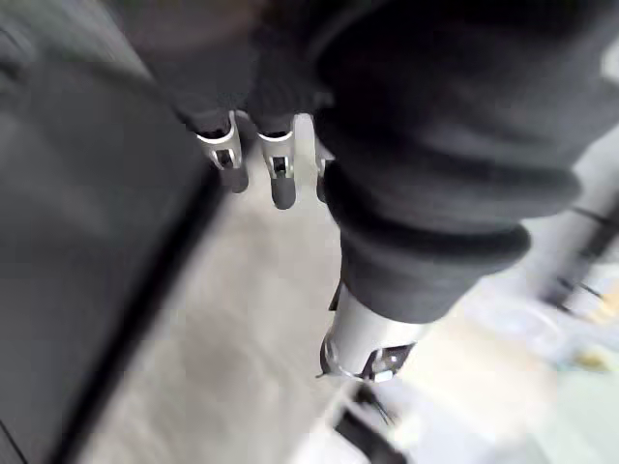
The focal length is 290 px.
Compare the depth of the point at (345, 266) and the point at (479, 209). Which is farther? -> point at (345, 266)
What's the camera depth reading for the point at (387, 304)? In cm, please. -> 13.6
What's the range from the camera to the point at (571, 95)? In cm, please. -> 6.7
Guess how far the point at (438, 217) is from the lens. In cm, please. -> 9.4
